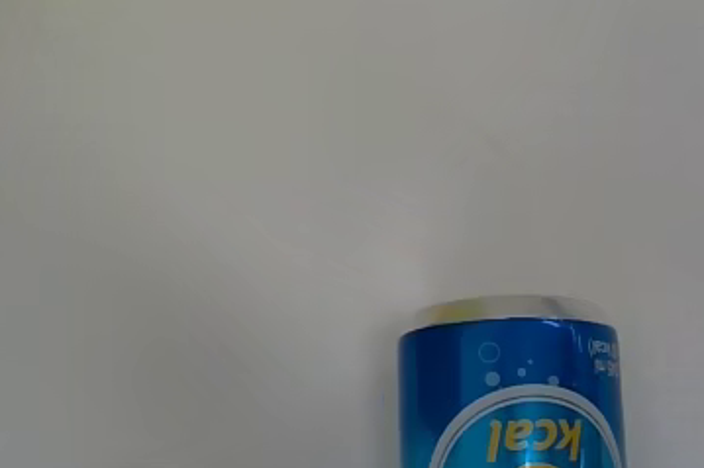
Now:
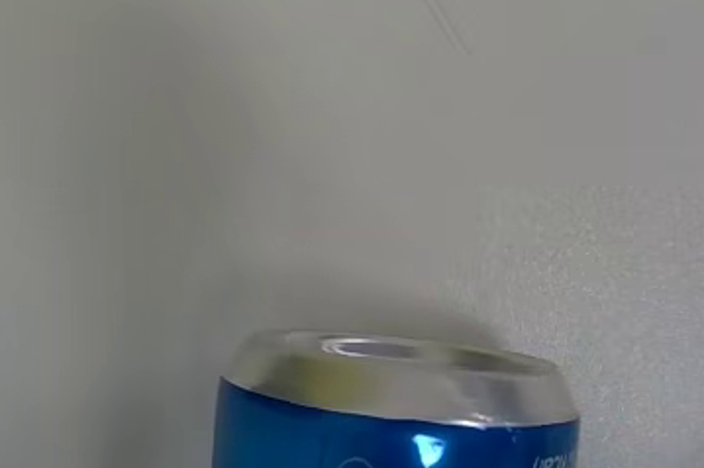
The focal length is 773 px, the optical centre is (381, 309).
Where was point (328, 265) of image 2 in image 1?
[446, 296]
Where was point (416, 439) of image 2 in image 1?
[520, 326]
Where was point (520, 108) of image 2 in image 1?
[552, 185]
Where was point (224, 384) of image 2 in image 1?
[404, 336]
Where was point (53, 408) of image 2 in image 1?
[277, 413]
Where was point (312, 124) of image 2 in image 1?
[425, 213]
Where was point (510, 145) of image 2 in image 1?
[550, 207]
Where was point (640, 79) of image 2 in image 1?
[622, 157]
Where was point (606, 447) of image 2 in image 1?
[646, 383]
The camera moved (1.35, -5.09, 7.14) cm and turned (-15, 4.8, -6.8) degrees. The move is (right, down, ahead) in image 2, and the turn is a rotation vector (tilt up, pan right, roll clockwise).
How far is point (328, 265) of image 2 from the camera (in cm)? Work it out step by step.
Same point in image 1: (446, 296)
Lens distortion: small
Corrected for the turn = (446, 296) rotated by (15, -4.8, 6.8) degrees = (396, 93)
Shift in y = 93 - 265 = -172 px
Pixels from centre = 93 - 309 = -216 px
Depth = (focal length · move down - pixels from centre · move ahead) / shift = (773 · (-5.09) - (-216) · 7.14) / (-172) = (-3934.57 - (-1542.24)) / (-172) = -2392.33 / (-172) = 13.9 cm
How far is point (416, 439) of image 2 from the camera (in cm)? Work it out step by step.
Same point in image 1: (520, 326)
Lens distortion: small
Corrected for the turn = (520, 326) rotated by (15, -4.8, 6.8) degrees = (466, 134)
Shift in y = 134 - 439 = -305 px
Pixels from centre = 134 - 309 = -175 px
Depth = (focal length · move down - pixels from centre · move ahead) / shift = (773 · (-5.09) - (-175) · 7.14) / (-305) = (-3934.57 - (-1249.5)) / (-305) = -2685.07 / (-305) = 8.8 cm
